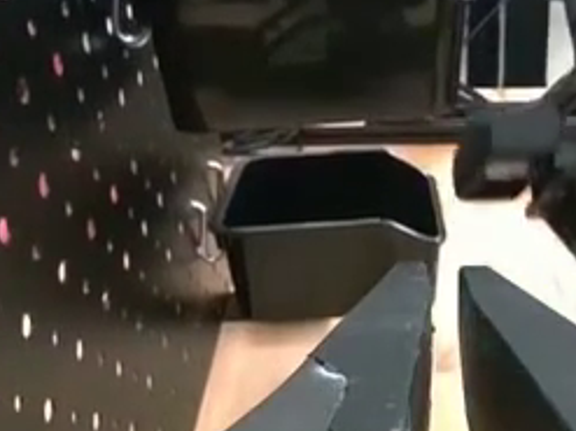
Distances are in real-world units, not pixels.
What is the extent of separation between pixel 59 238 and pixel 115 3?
91mm

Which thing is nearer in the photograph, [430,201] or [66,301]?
[66,301]

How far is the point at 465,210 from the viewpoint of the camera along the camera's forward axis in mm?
604

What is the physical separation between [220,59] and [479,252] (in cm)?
34.8

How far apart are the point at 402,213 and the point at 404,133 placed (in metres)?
0.305

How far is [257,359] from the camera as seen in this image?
1.402ft

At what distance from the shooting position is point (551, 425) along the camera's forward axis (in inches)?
2.72

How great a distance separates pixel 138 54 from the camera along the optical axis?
297 mm

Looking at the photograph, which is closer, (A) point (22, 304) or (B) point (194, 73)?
(A) point (22, 304)

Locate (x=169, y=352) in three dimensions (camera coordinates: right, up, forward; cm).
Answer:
(-4.8, -5.7, 32.9)

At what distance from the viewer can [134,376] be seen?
280 mm

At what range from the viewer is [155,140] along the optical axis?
1.039ft

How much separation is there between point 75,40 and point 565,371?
0.198 metres

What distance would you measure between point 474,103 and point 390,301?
73.7 cm

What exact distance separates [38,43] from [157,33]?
0.156ft

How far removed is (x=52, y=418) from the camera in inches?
8.29

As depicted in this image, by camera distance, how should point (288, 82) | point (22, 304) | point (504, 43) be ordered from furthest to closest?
point (504, 43)
point (288, 82)
point (22, 304)

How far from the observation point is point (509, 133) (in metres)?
0.308

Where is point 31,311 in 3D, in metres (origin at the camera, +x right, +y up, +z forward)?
(-0.063, -0.023, 0.199)

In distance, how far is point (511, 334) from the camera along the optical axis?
3.19 inches

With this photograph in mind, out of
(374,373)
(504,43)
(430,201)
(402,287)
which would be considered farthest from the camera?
(504,43)

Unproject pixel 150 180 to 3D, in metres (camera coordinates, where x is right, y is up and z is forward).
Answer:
(-0.053, 0.014, 0.311)

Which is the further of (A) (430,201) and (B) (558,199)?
(A) (430,201)
